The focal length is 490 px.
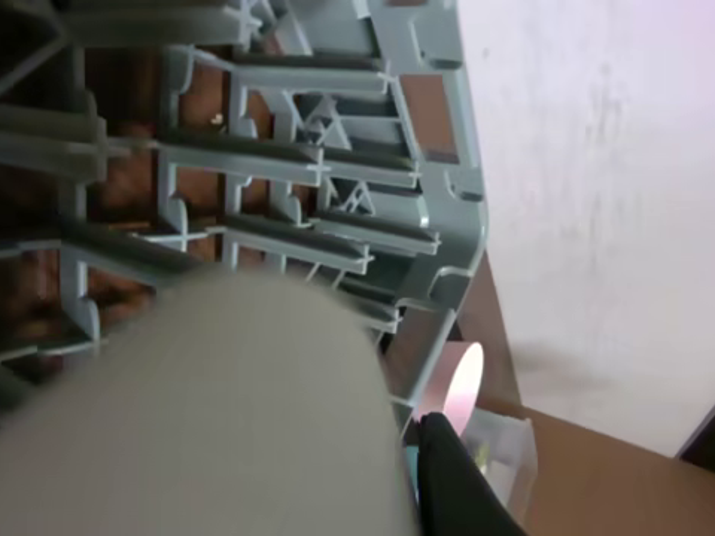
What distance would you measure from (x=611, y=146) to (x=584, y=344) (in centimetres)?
44.8

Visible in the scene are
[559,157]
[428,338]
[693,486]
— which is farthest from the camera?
[693,486]

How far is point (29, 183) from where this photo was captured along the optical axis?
0.579 ft

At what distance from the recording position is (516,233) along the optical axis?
1.990ft

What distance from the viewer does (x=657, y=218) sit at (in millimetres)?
476

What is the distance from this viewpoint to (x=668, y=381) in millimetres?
754

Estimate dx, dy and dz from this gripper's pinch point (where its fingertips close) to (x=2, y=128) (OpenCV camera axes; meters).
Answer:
(-0.091, -0.067, 0.026)

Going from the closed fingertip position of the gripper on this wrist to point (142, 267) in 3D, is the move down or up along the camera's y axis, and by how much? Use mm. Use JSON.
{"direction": "up", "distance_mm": 34}

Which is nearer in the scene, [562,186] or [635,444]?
[562,186]

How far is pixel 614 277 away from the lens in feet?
1.943

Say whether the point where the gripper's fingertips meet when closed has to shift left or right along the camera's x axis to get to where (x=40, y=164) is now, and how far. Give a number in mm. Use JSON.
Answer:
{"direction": "left", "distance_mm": 79}

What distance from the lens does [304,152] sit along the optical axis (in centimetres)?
17.0

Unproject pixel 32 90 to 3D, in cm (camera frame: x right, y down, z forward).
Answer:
(-10.7, -5.9, 16.8)

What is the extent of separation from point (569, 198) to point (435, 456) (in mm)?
502

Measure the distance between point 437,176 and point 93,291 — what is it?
0.652 feet

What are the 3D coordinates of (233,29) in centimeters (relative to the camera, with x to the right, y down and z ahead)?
(-3.3, -6.3, 13.1)

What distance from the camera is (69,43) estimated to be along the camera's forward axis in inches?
6.68

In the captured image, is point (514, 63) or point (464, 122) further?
point (514, 63)

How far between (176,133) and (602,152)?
39.1cm

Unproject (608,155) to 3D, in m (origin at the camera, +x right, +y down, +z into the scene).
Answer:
(0.239, -0.107, 0.440)

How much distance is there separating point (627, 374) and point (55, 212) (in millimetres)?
868

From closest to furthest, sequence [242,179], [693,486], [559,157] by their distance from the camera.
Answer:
[242,179] → [559,157] → [693,486]

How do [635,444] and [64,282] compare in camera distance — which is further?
[635,444]

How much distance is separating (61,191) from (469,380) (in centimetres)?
49.8

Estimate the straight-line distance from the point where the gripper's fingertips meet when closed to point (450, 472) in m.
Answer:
0.029

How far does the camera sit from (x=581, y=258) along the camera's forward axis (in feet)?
1.926

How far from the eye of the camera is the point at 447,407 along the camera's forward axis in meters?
0.570
